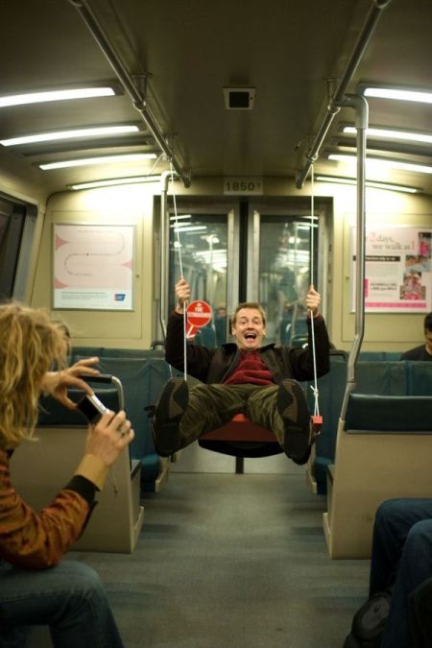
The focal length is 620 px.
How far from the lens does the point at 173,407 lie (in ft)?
11.0

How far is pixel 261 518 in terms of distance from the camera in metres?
4.76

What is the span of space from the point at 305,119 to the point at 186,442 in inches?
117

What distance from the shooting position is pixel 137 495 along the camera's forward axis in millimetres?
4309

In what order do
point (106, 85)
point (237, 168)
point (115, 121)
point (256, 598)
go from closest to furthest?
point (256, 598) → point (106, 85) → point (115, 121) → point (237, 168)

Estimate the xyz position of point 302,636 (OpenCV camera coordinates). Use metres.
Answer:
(0.42, 1.53, 3.02)

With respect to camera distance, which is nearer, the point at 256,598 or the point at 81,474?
the point at 81,474

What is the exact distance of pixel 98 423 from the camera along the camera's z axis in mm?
1928

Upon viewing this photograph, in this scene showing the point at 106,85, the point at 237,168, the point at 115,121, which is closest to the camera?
the point at 106,85

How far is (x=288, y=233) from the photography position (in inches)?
310

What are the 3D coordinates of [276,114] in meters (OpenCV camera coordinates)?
(0.48, -1.69, 4.99)

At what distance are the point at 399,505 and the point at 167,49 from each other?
294 centimetres

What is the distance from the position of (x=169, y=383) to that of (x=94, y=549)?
136 cm

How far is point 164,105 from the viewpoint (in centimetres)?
482

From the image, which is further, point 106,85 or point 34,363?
point 106,85

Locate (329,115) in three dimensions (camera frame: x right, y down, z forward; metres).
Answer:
(0.80, -1.47, 4.37)

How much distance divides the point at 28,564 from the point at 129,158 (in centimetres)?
512

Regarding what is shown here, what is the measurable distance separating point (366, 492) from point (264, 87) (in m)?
2.83

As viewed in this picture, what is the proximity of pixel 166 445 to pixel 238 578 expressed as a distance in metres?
0.97

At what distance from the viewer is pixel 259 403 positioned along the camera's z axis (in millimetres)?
3711

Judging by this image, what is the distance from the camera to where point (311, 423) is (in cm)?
327

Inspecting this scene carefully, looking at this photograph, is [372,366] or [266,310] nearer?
[372,366]

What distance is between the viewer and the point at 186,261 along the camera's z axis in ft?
25.8
